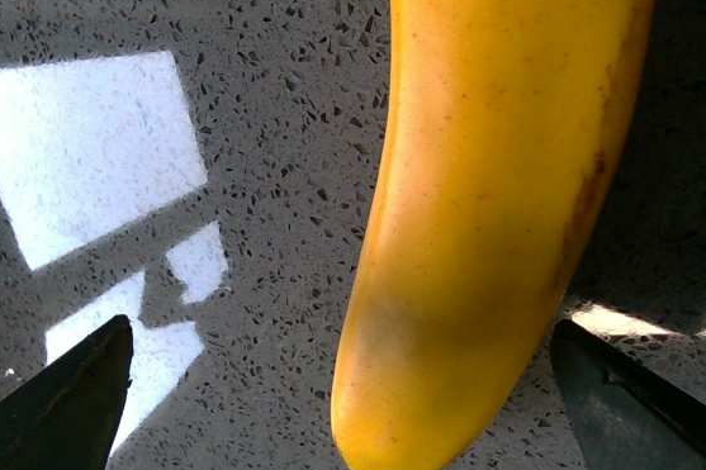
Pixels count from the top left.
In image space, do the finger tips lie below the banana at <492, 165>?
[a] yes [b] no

[a] yes

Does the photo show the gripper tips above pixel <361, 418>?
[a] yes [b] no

[a] yes

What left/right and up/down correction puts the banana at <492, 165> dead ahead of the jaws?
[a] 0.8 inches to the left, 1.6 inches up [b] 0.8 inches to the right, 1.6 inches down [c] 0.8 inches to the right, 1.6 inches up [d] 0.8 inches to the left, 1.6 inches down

[c] 0.8 inches to the right, 1.6 inches up

